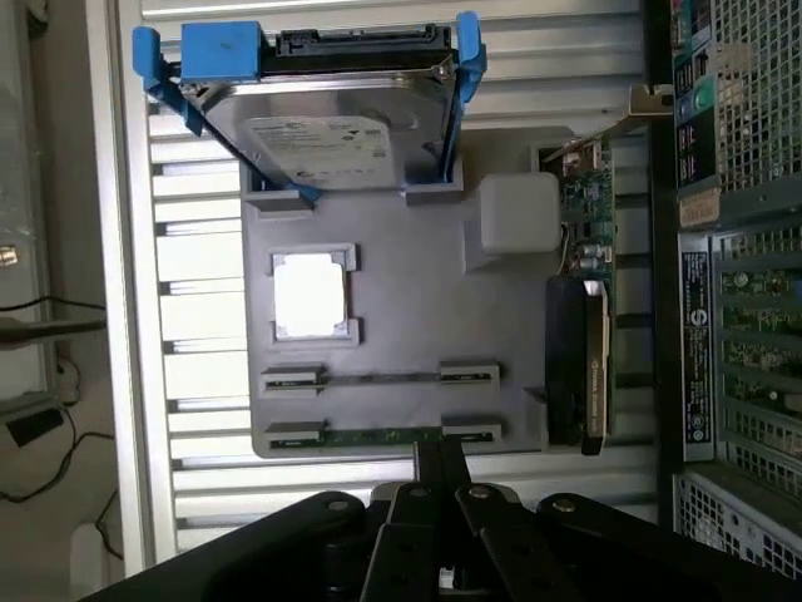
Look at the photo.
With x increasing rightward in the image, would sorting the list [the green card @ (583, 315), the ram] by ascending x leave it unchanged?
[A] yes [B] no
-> [B]
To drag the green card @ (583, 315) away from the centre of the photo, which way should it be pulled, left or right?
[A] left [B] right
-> [B]
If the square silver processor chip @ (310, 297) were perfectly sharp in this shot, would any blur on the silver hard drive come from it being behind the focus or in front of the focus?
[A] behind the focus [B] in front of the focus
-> [B]
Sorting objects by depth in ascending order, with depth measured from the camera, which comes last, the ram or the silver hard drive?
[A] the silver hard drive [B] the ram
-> [B]
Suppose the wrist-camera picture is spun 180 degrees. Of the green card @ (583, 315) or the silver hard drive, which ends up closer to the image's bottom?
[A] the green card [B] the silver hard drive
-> [B]
